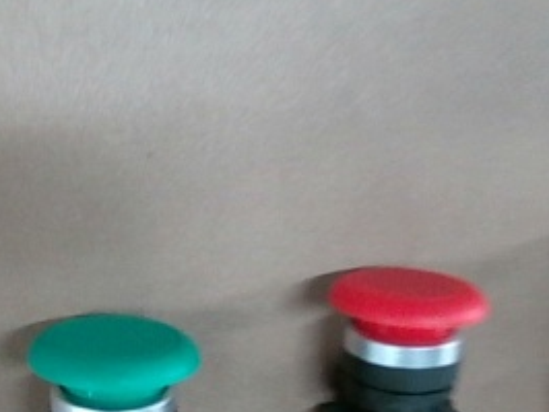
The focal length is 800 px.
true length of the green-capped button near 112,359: 0.037 meters
